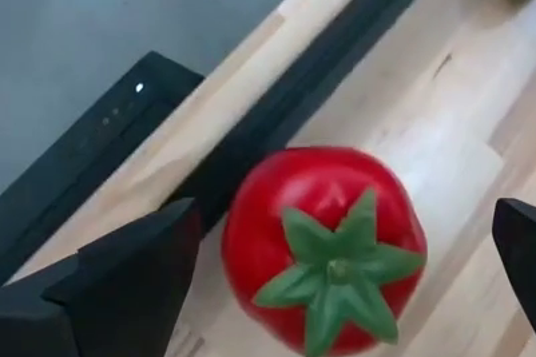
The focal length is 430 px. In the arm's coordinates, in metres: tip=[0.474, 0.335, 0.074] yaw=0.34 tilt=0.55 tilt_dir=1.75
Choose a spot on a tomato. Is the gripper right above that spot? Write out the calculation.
Tomato: pixel (324, 245)
Where the gripper would land: (346, 221)
Gap right in the picture ≈ -0.006 m
Gap up in the picture ≈ -0.006 m
Picture right, in the arm's axes = (cos(yaw), sin(yaw)) = (cos(0.34), sin(0.34)) = (0.943, 0.333)
Picture up, in the arm's axes = (-sin(yaw), cos(yaw)) = (-0.333, 0.943)
Move = gap right * picture right + gap up * picture up = -0.006 * (0.943, 0.333) + (-0.006) * (-0.333, 0.943) = (-0.004, -0.008) m
Goal = tip + move = (0.474, 0.335) + (-0.004, -0.008) = (0.470, 0.327) m
Distance to move = sqrt((-0.004)^2 + (-0.008)^2) = 0.009 m
Lined up (within 0.02 m)? 0.009 < 0.02, so yes
